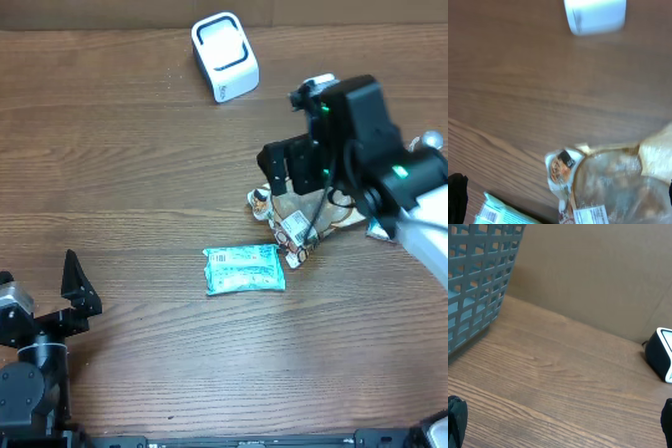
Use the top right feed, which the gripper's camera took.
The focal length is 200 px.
To center on the teal packet at pixel <504, 213>, the arm must translate left.
To center on the scanner at pixel <594, 15>, the arm must translate right.
To center on the bag at pixel <625, 183>, the arm must translate right.
In the gripper's camera frame, the direction toward the teal packet at pixel <504, 213> is down.
